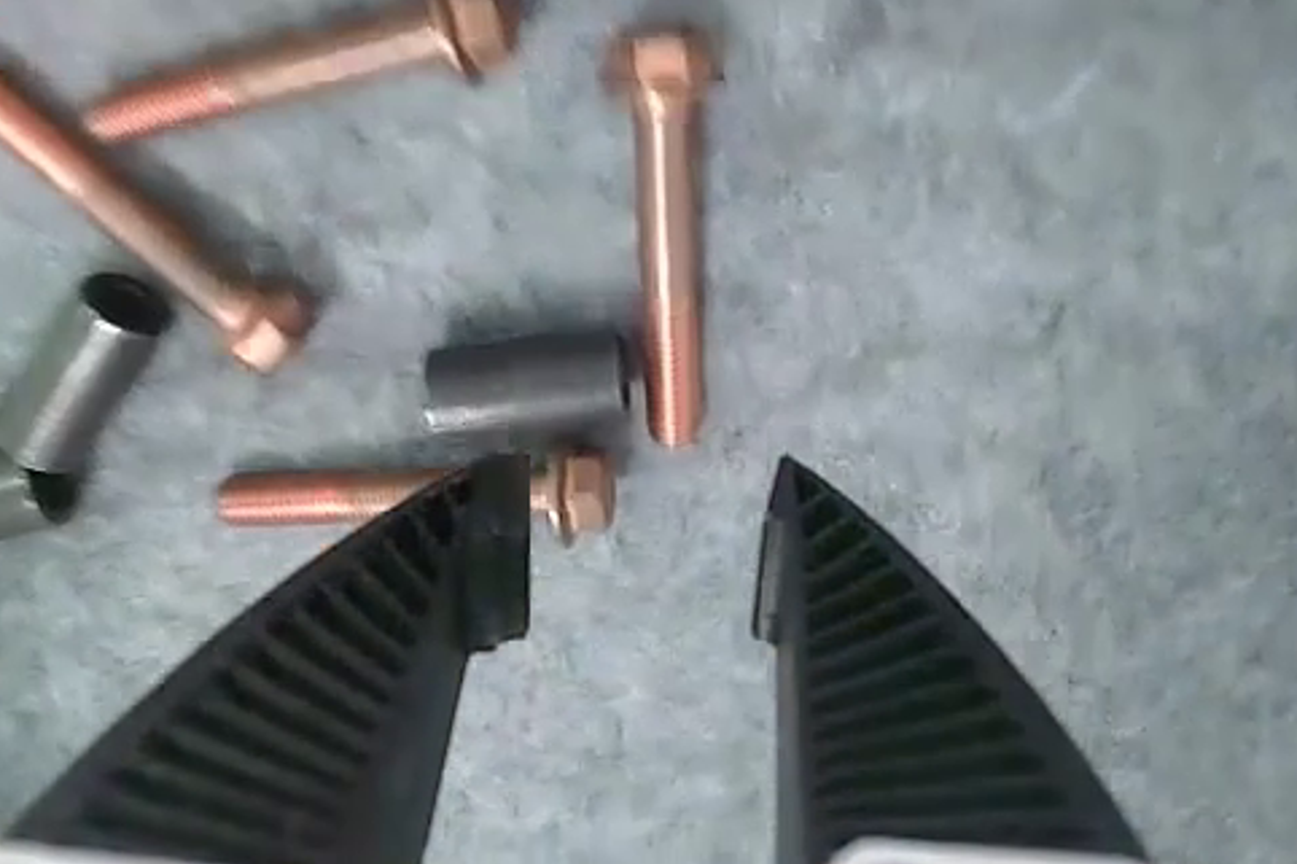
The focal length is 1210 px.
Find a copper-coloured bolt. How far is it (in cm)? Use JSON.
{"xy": [663, 68], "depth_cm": 18.9}
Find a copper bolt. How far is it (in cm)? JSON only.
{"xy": [262, 321], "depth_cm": 20.4}
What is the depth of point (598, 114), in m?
0.206
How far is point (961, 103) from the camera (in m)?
0.202
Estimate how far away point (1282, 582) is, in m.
0.227
